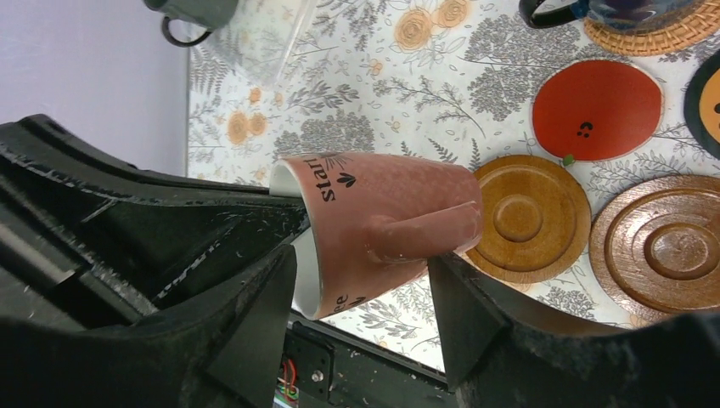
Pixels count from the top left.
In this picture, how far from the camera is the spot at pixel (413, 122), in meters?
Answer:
Somewhere near 0.367 m.
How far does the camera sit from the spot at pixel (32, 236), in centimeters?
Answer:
Looks like 11.5 cm.
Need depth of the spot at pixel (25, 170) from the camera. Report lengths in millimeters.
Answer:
Around 119 mm.
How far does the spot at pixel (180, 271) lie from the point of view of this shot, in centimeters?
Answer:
I'd estimate 15.1 cm.
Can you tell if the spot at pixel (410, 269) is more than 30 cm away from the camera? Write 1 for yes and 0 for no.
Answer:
0
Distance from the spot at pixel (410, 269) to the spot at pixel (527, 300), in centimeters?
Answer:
Approximately 6.2 cm.
